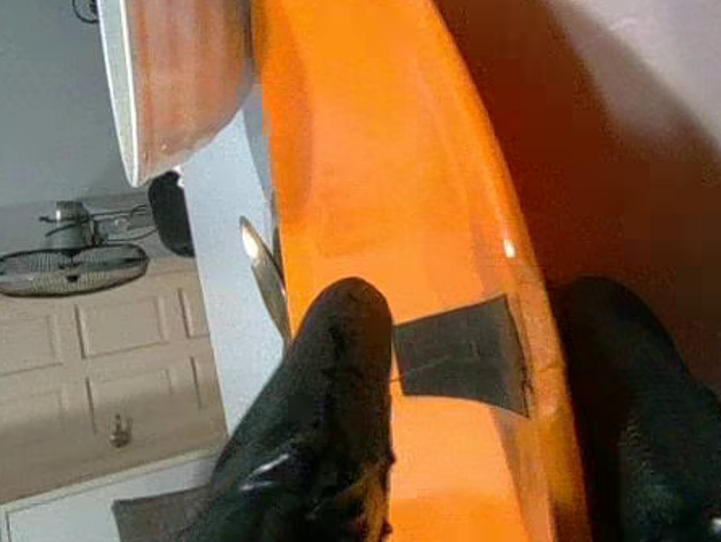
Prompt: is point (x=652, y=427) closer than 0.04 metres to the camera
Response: no

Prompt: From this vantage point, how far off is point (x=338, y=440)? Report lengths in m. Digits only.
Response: 0.069

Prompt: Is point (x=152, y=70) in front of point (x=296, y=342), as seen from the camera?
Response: no

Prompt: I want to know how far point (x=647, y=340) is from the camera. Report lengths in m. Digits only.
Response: 0.073

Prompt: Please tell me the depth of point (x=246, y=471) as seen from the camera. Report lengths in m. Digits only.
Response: 0.065

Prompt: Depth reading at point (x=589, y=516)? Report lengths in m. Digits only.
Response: 0.065

